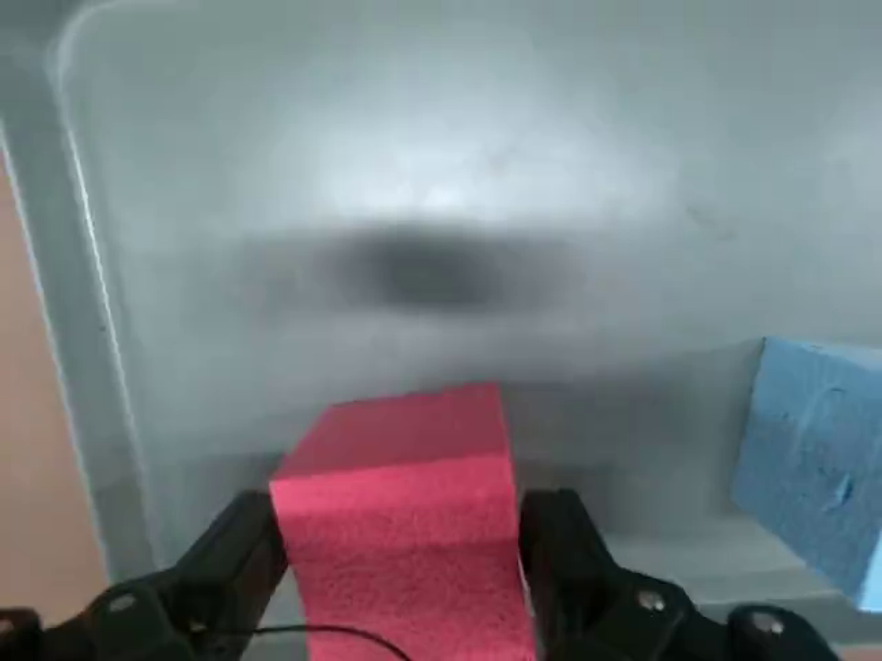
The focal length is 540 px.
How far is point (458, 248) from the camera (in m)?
0.179
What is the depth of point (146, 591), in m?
0.093
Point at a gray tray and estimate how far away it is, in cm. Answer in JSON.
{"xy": [298, 205], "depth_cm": 17.7}
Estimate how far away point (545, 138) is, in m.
0.172
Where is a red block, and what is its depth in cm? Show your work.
Position in the image: (396, 501)
Edges: (288, 553), (515, 520)
Span in pixels = sqrt((515 - 288)^2 + (553 - 520)^2) = 229 px
Physical span: about 5.4 cm
Depth = focal length * physical span / span in pixels = 540 * 5.4 / 229 = 12.7 cm
